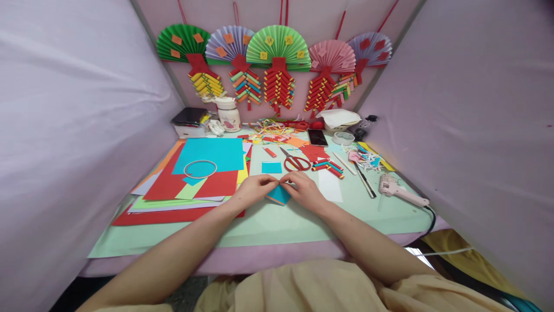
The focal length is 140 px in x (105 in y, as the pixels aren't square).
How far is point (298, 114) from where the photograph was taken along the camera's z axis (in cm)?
65.3

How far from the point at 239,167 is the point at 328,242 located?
1.088ft

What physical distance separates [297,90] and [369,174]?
50.9 centimetres

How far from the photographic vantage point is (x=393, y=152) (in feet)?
1.637

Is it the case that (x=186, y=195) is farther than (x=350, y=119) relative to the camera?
No

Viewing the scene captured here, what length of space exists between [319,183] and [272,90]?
1.536 ft

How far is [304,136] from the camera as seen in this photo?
0.621 meters

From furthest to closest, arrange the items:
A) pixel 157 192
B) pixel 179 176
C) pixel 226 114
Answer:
pixel 226 114, pixel 179 176, pixel 157 192

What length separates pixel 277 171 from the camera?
439 mm

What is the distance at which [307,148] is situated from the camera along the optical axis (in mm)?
550

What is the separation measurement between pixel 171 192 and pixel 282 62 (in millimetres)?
590

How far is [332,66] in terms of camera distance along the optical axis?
1.595ft

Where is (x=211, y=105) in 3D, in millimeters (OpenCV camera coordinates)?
(-293, -288, 595)

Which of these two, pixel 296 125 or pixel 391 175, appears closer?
pixel 391 175

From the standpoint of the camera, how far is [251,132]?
0.616 meters

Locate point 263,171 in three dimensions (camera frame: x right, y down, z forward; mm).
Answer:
(-51, 67, 434)

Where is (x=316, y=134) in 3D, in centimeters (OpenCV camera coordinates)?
(19.5, -15.3, 74.7)

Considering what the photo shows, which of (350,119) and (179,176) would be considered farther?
(350,119)

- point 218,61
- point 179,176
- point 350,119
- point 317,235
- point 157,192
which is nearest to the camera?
point 317,235

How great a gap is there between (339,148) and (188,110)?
2.205 ft

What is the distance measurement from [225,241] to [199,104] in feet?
2.103

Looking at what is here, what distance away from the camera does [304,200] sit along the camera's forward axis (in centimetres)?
29.8

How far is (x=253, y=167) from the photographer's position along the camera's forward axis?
446 mm
